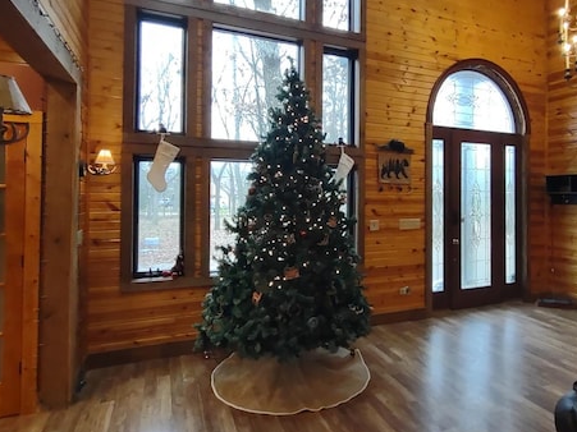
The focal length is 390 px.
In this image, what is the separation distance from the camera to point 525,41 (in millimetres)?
5193

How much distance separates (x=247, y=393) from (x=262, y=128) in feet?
8.29

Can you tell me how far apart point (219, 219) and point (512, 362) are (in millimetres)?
3065

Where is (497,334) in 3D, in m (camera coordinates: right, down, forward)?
(2.26, 1.28, 4.05)

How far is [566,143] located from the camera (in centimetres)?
501

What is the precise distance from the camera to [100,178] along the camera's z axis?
145 inches

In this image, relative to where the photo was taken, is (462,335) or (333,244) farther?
(462,335)

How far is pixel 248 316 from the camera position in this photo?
10.1ft

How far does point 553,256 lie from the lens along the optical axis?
207 inches

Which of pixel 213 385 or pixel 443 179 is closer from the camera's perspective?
pixel 213 385

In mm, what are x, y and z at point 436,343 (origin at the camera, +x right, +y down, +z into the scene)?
(1524, 1299, 3903)

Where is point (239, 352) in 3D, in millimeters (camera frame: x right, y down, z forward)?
(-345, 1018, 3052)

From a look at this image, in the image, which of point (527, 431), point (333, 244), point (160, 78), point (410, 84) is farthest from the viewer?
point (410, 84)

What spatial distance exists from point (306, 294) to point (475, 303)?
3.13 metres

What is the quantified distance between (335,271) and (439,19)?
3.74 meters

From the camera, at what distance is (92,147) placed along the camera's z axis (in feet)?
12.0

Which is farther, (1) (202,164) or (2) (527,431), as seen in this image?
(1) (202,164)

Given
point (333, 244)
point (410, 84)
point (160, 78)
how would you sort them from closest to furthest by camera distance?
point (333, 244) < point (160, 78) < point (410, 84)

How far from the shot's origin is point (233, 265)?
327 centimetres

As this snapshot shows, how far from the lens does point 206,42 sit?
393cm

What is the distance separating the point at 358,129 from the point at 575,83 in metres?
3.19

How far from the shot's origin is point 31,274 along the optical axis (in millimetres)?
2887

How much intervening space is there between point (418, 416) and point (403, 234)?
2420mm
